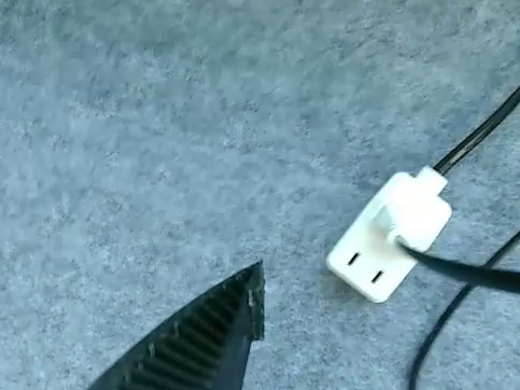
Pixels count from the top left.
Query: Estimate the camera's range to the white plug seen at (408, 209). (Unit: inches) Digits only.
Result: 7.4
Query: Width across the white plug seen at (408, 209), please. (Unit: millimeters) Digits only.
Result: 28
